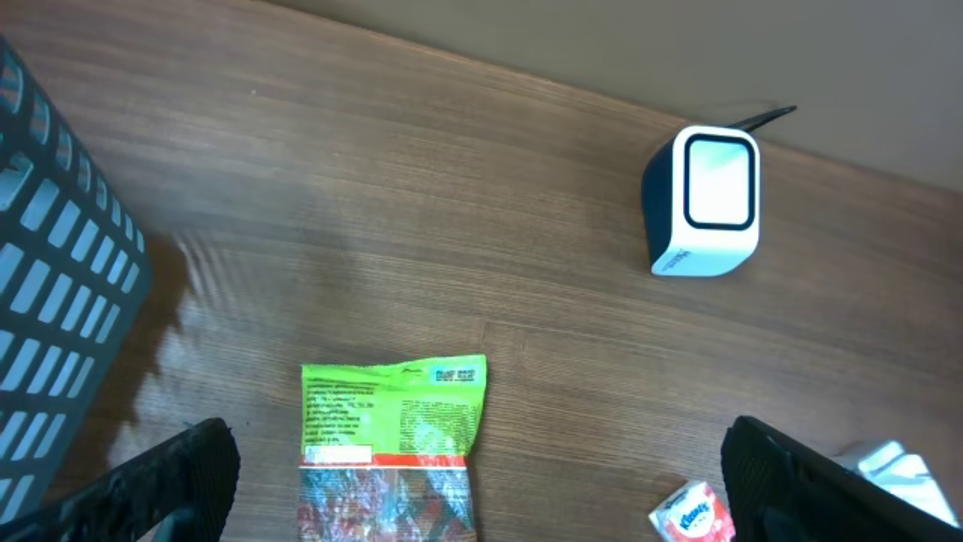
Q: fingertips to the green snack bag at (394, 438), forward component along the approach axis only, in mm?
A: 196
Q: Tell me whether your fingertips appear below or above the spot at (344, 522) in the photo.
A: Above.
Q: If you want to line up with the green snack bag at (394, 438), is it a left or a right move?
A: left
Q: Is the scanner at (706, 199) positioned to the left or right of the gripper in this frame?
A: right
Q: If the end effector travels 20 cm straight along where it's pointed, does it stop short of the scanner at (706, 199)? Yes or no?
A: Yes.
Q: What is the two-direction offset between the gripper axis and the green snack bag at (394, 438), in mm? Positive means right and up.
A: [-62, -194]
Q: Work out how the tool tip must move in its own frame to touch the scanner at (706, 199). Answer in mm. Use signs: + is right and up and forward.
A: [199, -59, 343]
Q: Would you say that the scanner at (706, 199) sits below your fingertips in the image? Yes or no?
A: No.
